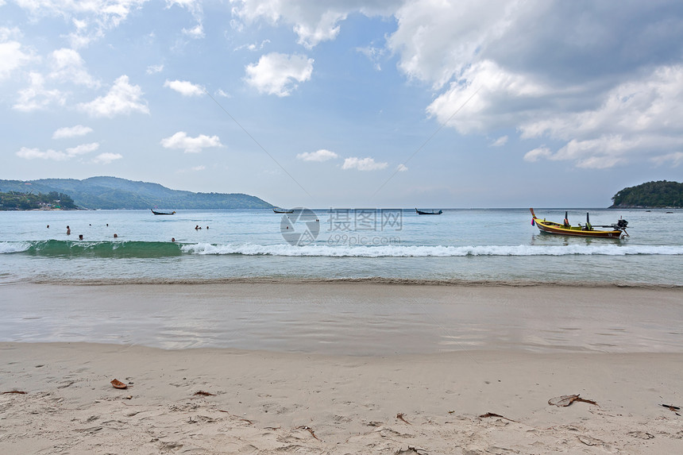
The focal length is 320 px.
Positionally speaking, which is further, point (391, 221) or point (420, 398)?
point (391, 221)

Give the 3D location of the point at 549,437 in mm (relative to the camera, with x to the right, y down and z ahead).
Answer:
(1701, 1724, 2613)

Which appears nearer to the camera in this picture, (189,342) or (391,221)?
(189,342)

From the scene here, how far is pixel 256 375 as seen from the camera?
409 centimetres

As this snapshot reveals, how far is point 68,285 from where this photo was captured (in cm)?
1020

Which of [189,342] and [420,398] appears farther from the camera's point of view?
[189,342]

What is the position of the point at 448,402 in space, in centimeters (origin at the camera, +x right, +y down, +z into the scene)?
(113, 185, 336)

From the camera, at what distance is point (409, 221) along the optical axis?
56.1 metres

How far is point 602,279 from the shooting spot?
35.1ft

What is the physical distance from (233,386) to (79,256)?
18.3 meters

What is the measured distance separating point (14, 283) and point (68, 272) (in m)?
1.83

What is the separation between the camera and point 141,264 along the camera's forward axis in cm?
1452

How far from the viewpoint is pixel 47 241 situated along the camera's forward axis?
19688mm

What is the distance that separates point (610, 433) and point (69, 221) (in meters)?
76.8

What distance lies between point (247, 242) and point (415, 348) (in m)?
22.9

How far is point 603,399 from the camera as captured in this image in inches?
136

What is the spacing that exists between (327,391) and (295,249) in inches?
555

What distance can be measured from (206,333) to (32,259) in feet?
52.5

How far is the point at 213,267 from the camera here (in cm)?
1365

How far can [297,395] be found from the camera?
3.51 metres

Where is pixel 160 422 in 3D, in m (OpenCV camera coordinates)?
(-1.62, 1.73, 2.84)

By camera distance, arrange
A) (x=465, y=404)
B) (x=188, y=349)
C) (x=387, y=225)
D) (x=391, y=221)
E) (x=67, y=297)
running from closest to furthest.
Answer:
(x=465, y=404)
(x=188, y=349)
(x=67, y=297)
(x=387, y=225)
(x=391, y=221)

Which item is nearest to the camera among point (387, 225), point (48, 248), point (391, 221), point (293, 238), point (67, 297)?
point (67, 297)
